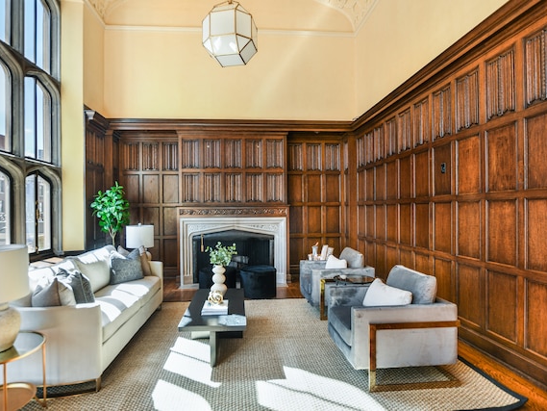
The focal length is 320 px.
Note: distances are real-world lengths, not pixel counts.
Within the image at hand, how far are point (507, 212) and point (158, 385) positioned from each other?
136 inches

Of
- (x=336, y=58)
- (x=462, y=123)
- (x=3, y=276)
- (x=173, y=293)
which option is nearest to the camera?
(x=3, y=276)

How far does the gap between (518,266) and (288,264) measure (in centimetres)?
416

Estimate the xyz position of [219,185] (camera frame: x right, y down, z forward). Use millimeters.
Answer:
(-1093, -410, 6484)

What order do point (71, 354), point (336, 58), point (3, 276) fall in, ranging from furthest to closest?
point (336, 58)
point (71, 354)
point (3, 276)

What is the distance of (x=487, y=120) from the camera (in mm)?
3247

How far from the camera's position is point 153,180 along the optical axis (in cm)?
674

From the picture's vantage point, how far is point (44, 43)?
4838mm

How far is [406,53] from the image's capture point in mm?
4906

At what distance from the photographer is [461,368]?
9.90ft

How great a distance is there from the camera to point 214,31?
3.53m

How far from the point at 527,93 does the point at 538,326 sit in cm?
196

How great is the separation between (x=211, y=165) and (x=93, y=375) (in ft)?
14.6

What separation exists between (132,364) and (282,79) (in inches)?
227

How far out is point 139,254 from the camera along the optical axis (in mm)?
4640

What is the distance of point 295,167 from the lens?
6.90 meters

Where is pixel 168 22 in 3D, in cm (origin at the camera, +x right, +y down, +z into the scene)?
(-214, -372, 650)

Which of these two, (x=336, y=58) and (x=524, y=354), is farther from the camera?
(x=336, y=58)

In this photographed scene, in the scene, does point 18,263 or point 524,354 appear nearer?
point 18,263

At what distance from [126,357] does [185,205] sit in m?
3.50

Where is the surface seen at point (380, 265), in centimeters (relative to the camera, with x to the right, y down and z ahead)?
(186, 104, 567)

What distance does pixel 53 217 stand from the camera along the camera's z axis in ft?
16.6

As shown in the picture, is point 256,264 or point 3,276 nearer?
point 3,276
